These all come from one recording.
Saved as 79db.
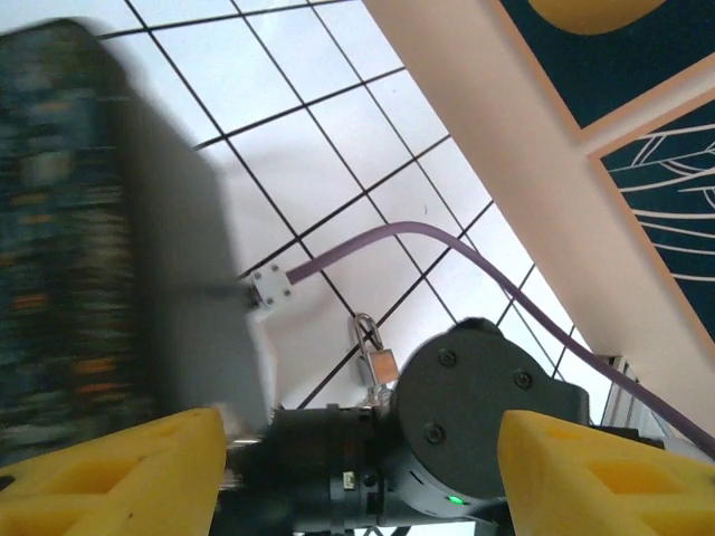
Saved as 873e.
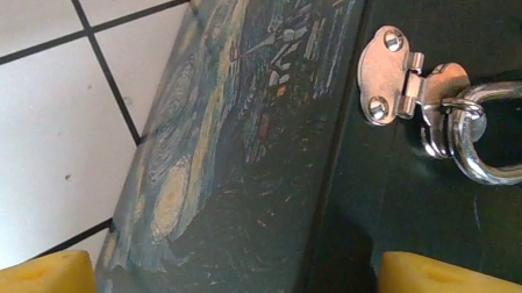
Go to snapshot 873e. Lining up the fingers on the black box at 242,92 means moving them 0.003 metres to the right and 0.012 metres up.
